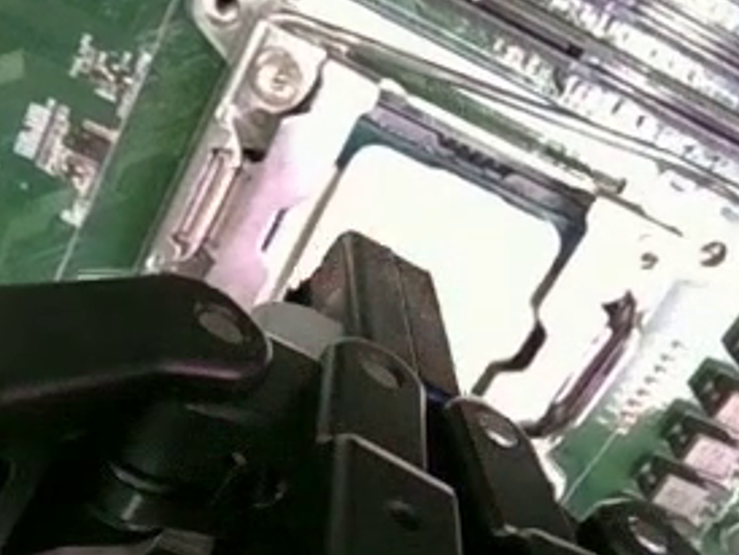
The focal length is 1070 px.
- the surface at column 93, row 25 depth estimate: 17.0cm.
- nearer of the surface at column 462, row 292 and the surface at column 440, row 381: The surface at column 440, row 381.
- farther from viewpoint the surface at column 187, row 416 vs the surface at column 659, row 179: The surface at column 659, row 179.
- distance between the surface at column 93, row 25 and the surface at column 187, row 416: 8.6cm.
- the surface at column 122, row 534 depth value: 10.7cm.
- the surface at column 656, row 144 depth from viewpoint: 18.3cm.
